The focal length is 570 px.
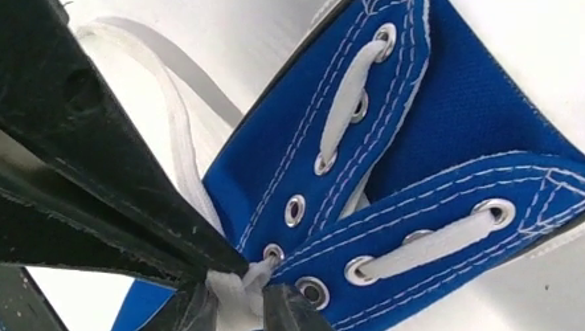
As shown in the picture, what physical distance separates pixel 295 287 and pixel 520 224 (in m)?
0.054

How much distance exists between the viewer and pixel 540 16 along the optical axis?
0.406ft

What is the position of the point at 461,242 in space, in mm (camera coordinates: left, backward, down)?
(-39, -134, 18)

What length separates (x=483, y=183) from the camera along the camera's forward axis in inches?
5.06

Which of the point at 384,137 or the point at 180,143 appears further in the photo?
the point at 180,143

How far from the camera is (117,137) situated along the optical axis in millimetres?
110

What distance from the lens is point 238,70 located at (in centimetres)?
22.0

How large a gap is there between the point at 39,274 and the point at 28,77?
0.282 m

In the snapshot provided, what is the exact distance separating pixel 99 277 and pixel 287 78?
0.597 feet

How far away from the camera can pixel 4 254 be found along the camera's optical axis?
10.4 cm

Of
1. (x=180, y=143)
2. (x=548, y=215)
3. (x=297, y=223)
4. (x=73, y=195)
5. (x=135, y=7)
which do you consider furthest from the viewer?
(x=135, y=7)

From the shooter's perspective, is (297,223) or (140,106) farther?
(140,106)

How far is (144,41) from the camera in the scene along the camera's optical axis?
0.790 feet

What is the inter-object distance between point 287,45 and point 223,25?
30 mm

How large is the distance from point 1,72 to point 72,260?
48 mm

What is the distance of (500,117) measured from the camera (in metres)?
0.130

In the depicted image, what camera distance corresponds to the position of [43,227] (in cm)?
10.8

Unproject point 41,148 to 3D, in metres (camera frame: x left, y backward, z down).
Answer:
(0.044, -0.098, -0.003)

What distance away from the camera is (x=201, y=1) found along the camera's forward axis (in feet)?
0.734

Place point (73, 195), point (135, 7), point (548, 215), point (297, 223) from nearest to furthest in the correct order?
point (73, 195) < point (548, 215) < point (297, 223) < point (135, 7)

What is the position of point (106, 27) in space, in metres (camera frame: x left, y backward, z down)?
(0.080, -0.247, -0.059)

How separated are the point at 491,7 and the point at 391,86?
0.028 metres

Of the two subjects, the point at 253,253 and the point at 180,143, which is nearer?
the point at 253,253
